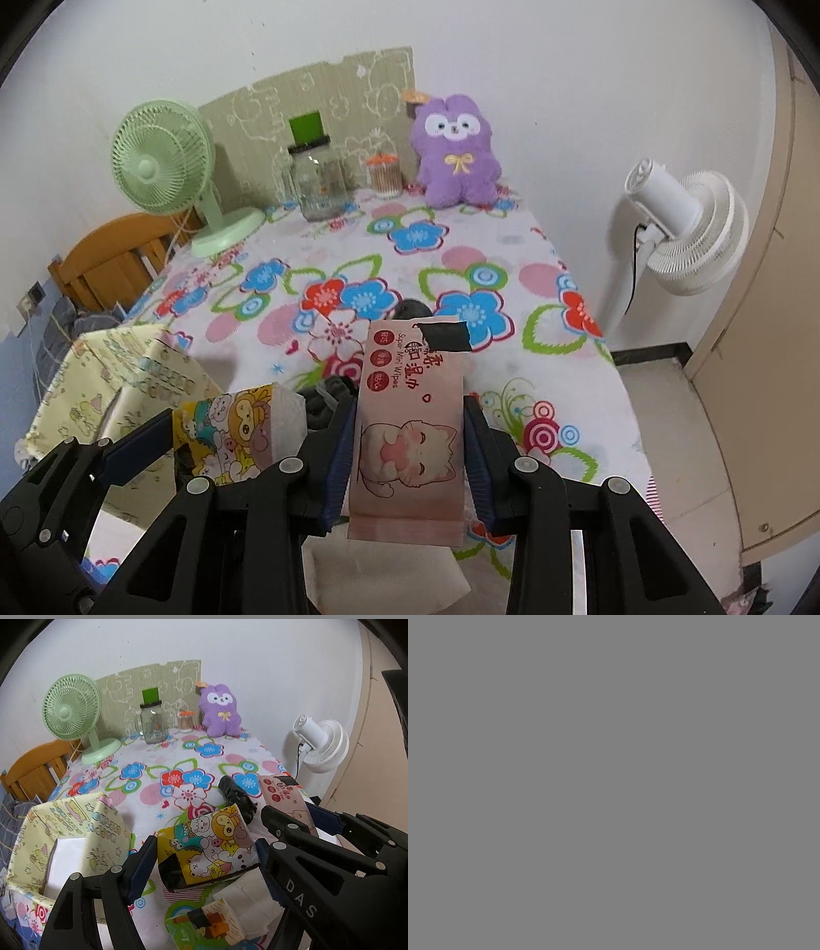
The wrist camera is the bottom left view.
(1) The white fan seen at column 324, row 746 from the cotton-swab tub seen at column 186, row 721, distance (inches)? A rough figure will do. Answer in a sentence.
Solution: It's about 23 in.
(2) The cartoon-printed tissue pack seen at column 206, row 845 from the yellow fabric bin seen at column 102, row 820, distance (inches)? A rough figure will do. Answer in a sentence.
Solution: It's about 5 in.
(3) The spot at pixel column 245, row 888 from the purple plush seen at column 221, row 711, distance (inches)? A rough figure will do. Answer in a sentence.
Solution: It's about 20 in.
(4) The flowered tablecloth seen at column 153, row 777 from the spot at pixel column 93, row 701, distance (inches)? A rough figure will do. Answer in a sentence.
Solution: It's about 12 in.
(5) The spot at pixel column 81, row 829 from the spot at pixel column 284, row 796, distance (inches)? A rough figure will do. Answer in a sentence.
Solution: It's about 11 in.
(6) The spot at pixel column 227, row 741 from the spot at pixel column 114, row 859, distance (inches)? A rough figure will do. Answer in a sentence.
Solution: It's about 18 in.
(7) Please tell me the depth of the yellow fabric bin seen at column 102, row 820 as seen from the camera. I need it in inches. A rough figure will do. Answer in a sentence.
Solution: Its depth is about 6 in.
